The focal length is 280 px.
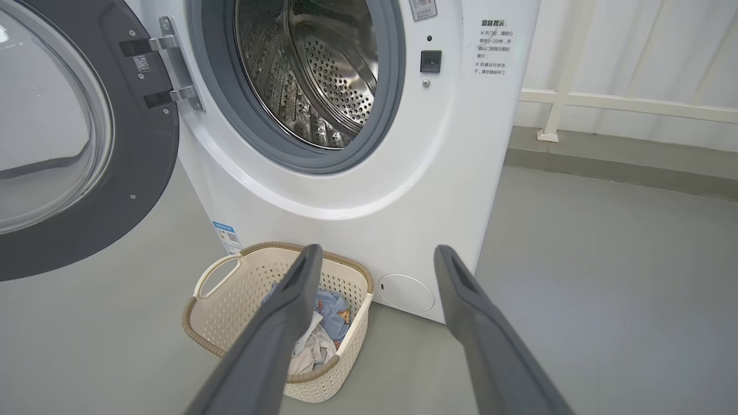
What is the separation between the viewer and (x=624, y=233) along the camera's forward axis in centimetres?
70.5

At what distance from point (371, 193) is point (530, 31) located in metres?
0.261

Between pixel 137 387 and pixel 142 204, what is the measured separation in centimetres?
31.7

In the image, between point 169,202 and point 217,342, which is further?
point 169,202

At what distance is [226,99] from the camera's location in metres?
0.431

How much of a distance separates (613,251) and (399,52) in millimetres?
710

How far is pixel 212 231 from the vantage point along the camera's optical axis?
2.636ft

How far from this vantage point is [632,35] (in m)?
0.772

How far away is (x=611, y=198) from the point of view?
828mm

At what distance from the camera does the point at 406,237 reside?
422mm

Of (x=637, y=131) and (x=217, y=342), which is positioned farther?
(x=637, y=131)

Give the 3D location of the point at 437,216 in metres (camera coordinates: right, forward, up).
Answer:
(0.093, 0.376, -0.014)

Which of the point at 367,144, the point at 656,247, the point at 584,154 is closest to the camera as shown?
the point at 367,144

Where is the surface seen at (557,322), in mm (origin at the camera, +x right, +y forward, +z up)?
(353, 518, -217)

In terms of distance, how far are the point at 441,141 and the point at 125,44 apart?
1.389ft

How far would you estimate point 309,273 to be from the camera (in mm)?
79

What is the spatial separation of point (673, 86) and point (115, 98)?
1328 mm

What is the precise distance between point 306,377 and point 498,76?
382 mm

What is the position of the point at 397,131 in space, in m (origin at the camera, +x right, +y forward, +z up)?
(0.037, 0.351, 0.092)

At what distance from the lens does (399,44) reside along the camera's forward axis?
293 millimetres

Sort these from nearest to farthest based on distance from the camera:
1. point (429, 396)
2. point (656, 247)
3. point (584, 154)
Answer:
1. point (429, 396)
2. point (656, 247)
3. point (584, 154)

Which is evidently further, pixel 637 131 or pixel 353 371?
pixel 637 131

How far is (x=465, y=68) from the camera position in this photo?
26.7 centimetres
